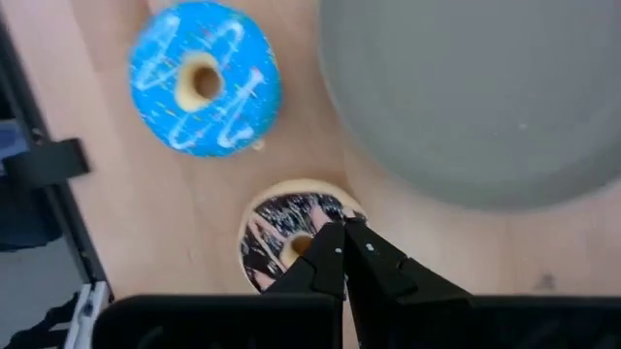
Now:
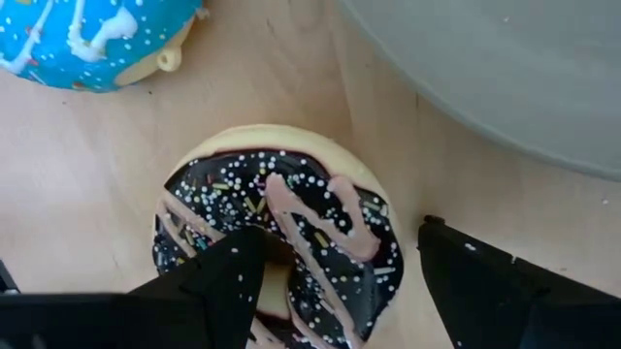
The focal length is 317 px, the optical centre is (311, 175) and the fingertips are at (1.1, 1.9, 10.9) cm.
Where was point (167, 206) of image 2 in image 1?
[256, 222]
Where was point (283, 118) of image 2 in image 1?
[312, 175]
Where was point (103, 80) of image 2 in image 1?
[225, 154]
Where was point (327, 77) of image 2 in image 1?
[335, 155]
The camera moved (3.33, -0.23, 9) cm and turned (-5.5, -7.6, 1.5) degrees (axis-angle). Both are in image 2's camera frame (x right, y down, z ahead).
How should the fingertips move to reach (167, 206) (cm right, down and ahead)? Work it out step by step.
Match in image 1: (256, 222)
Lens distortion: small
Without the rotation = (256, 222) rotated by (5.5, 7.6, -1.5) degrees = (300, 192)
Shift in x = 300 - 167 = 133 px
Pixels from centre = 300 - 311 = -11 px
Depth = (focal length · move right - pixels from centre · move ahead) / shift = (317 · 3.33 - (-11) · 9) / 133 = (1055.61 - (-99)) / 133 = 1154.61 / 133 = 8.7 cm
Right of the camera = (x - centre x) · depth / focal length = (167 - 311) · 8.7 / 317 = -4.0 cm
Down from the camera = (y - centre y) · depth / focal length = (206 - 175) · 8.7 / 317 = 0.9 cm
From the fingertips = (right, down, depth) - fingertips = (-4.0, 0.9, 8.7) - (1.1, 1.9, 10.9) = (-5.1, -1.0, -2.2) cm
Would closing now pinch that exact spot? no
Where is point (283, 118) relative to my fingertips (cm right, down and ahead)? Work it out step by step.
Match in image 1: (312, 175)
Lens distortion: small
Without the rotation = (312, 175) rotated by (5.5, 7.6, -1.5) degrees = (354, 144)
Shift in x = 354 - 283 = 71 px
Pixels from centre = 354 - 311 = 43 px
Depth = (focal length · move right - pixels from centre · move ahead) / shift = (317 · 3.33 - 43 · 9) / 71 = (1055.61 - 387) / 71 = 668.61 / 71 = 9.4 cm
Right of the camera = (x - centre x) · depth / focal length = (283 - 311) · 9.4 / 317 = -0.8 cm
Down from the camera = (y - centre y) · depth / focal length = (118 - 175) · 9.4 / 317 = -1.7 cm
From the fingertips = (right, down, depth) - fingertips = (-0.8, -1.7, 9.4) - (1.1, 1.9, 10.9) = (-1.9, -3.6, -1.5) cm
Would closing now pinch that exact spot? no
